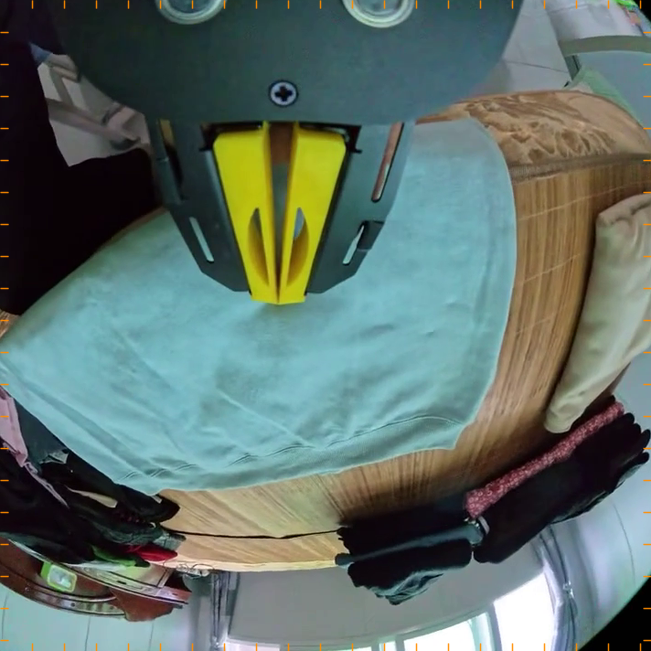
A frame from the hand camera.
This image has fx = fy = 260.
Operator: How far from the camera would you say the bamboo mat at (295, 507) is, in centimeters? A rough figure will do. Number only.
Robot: 49
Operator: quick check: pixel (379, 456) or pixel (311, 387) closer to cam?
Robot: pixel (311, 387)
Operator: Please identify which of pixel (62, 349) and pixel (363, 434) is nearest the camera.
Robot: pixel (62, 349)
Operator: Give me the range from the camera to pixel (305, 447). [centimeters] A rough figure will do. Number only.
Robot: 31
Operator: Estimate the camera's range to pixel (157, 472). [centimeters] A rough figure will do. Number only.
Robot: 33
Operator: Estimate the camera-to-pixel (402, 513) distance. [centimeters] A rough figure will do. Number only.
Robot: 59
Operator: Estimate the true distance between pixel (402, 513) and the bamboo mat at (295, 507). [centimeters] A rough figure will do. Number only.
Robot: 31
